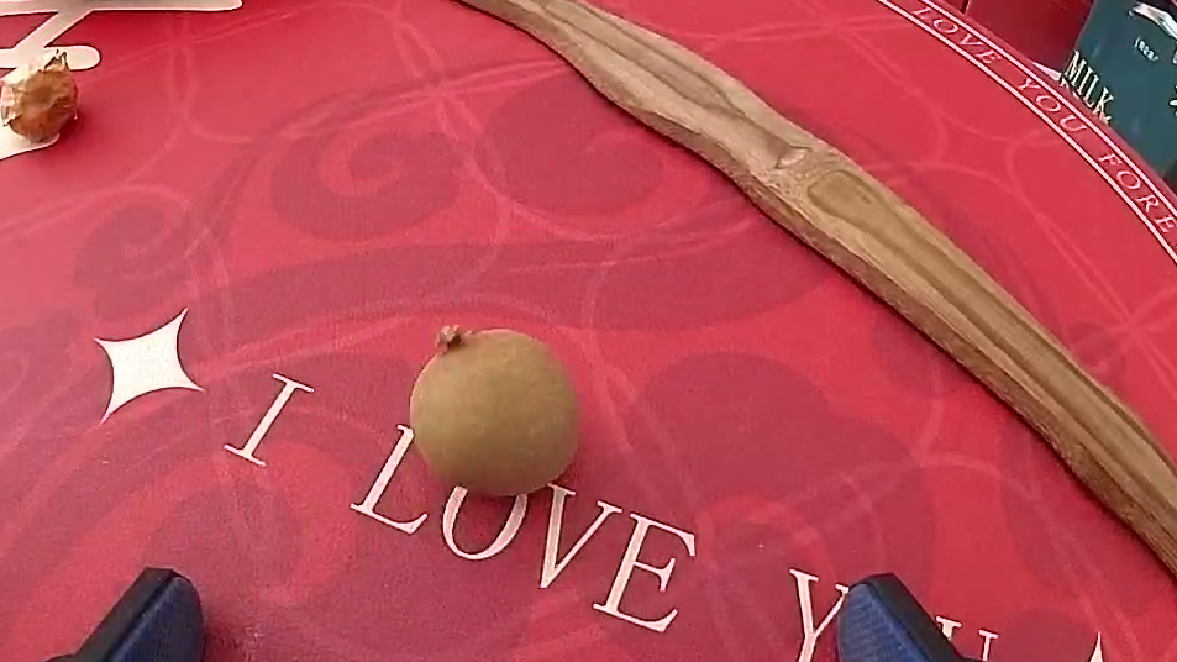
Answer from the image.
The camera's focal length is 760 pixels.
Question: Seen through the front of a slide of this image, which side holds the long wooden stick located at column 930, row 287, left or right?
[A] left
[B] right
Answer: B

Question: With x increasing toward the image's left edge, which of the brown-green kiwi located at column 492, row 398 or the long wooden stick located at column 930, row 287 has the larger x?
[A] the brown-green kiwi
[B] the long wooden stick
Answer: A

